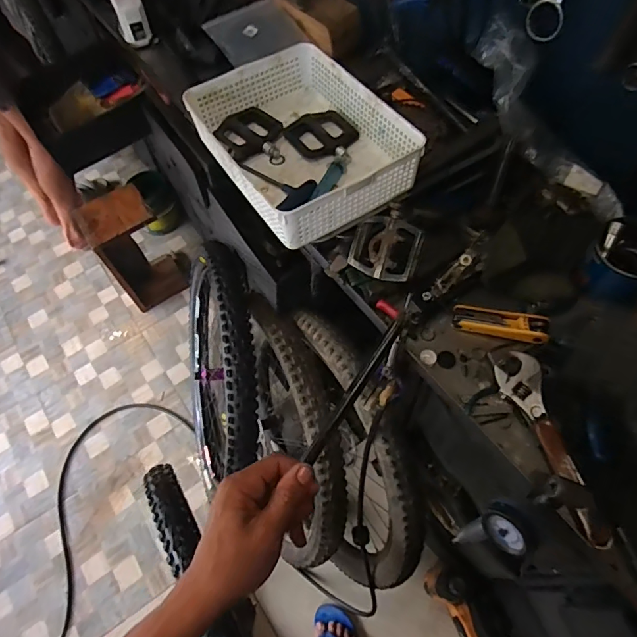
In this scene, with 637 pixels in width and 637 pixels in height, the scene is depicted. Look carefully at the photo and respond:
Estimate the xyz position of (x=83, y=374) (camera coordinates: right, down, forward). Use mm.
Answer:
(-804, 193, 1572)

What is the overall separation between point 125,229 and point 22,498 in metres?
0.864

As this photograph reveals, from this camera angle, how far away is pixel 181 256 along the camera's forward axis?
1.795m

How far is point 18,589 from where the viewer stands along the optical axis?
125.4 cm

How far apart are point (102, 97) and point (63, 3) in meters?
0.624

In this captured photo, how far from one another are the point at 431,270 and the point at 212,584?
1.755ft

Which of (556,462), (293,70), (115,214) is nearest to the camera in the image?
(556,462)

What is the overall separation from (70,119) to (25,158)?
352 mm

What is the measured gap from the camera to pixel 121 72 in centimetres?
133.0

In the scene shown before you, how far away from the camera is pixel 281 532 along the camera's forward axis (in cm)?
36.4

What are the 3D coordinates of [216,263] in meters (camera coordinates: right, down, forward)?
(-0.224, -0.120, 1.003)

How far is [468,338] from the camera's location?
0.671 metres

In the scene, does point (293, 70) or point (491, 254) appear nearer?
point (491, 254)

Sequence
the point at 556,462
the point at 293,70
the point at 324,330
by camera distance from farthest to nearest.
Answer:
1. the point at 324,330
2. the point at 293,70
3. the point at 556,462

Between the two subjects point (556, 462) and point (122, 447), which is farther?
point (122, 447)

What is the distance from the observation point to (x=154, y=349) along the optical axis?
1.622m

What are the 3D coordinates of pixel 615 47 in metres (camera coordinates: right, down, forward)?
(0.418, -0.382, 0.645)

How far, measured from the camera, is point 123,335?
1.654 meters

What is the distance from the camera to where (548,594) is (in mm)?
787

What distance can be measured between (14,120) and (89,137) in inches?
9.49

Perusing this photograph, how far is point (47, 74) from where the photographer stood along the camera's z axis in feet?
4.155

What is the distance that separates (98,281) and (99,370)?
372 mm

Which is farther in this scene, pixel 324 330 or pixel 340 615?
pixel 340 615
